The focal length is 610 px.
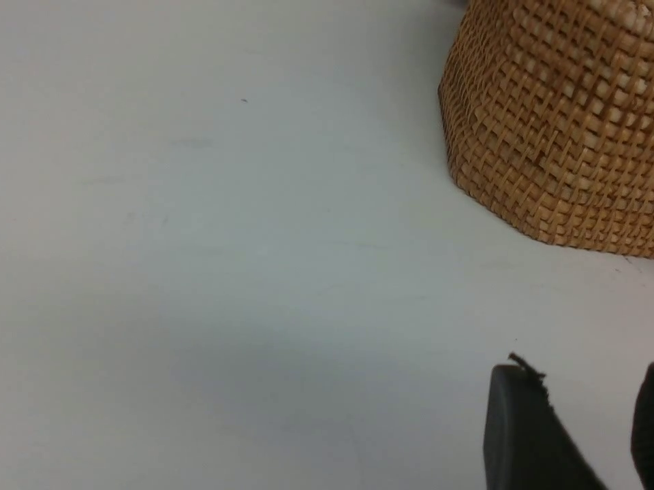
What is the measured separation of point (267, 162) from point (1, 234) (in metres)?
0.128

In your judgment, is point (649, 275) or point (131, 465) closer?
point (131, 465)

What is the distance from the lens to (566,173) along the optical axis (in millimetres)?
290

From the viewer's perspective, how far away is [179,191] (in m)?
0.296

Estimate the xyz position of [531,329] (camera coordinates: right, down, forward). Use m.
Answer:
(0.092, 0.038, 0.276)

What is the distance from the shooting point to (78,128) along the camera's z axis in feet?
1.033

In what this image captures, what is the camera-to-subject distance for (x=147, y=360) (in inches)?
9.00

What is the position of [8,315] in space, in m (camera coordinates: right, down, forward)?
(-0.117, 0.026, 0.232)

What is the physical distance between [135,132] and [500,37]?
190 mm

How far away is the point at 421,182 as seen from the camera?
1.106 ft

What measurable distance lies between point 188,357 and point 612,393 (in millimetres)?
177

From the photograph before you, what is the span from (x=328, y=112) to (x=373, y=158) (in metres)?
0.046

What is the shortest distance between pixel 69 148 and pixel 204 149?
0.063m

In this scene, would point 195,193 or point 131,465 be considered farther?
point 195,193

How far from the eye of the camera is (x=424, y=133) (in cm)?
37.3

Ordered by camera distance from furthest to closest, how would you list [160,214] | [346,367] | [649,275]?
[649,275] > [160,214] > [346,367]

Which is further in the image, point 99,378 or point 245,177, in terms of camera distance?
point 245,177

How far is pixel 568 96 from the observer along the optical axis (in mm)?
273

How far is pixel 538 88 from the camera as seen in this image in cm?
28.4

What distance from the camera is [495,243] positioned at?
1.028 ft

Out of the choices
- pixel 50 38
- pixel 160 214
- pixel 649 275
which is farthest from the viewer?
pixel 50 38

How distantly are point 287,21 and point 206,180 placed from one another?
0.187 m

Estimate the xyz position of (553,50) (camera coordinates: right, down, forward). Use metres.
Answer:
(0.100, -0.087, 0.272)
